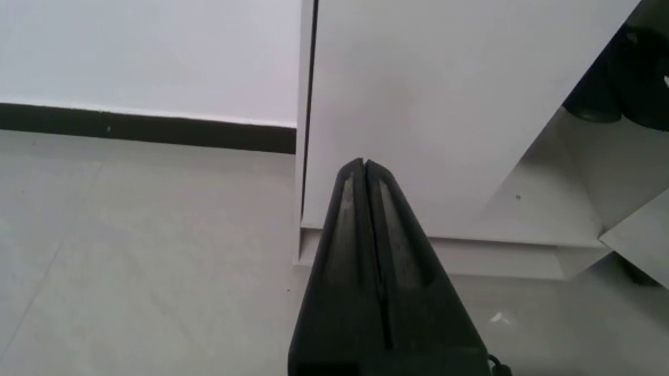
Where along the depth axis is the slippers at (639, 81), counting from the camera? Answer: 465 millimeters
Where along the depth axis is the point at (1, 128), counting from the camera? Answer: 763 millimeters
Where along the depth axis is the point at (453, 36), counting from the camera? Answer: 324 millimeters
Where along the depth axis is the point at (336, 153), counting from the camera? Answer: 437 millimeters
Where along the depth axis is the point at (200, 1), counting from the camera? Answer: 585 millimeters
Where along the depth axis is the point at (635, 218), counting from the camera? Answer: 556 millimeters
